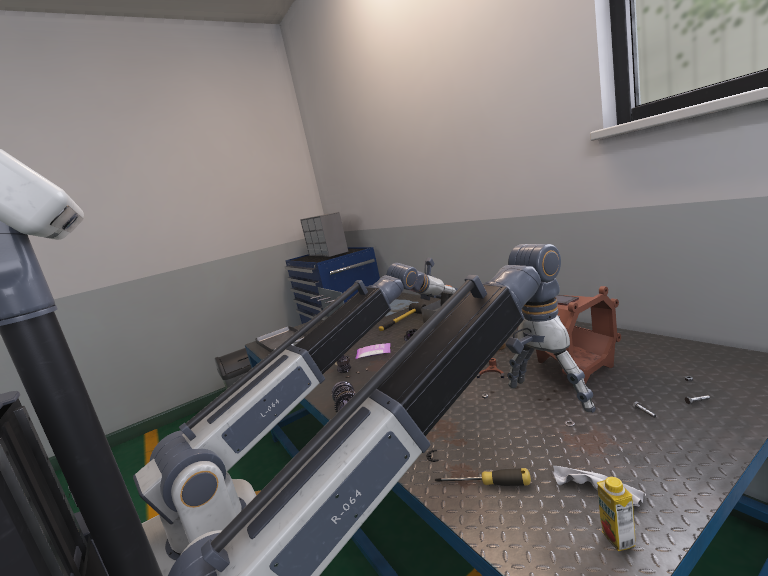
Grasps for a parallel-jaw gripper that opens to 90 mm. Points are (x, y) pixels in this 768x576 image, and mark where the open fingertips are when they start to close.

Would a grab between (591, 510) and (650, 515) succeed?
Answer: No

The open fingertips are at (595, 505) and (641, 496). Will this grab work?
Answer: Yes

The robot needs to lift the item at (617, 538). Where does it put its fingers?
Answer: [[588, 496], [644, 500]]

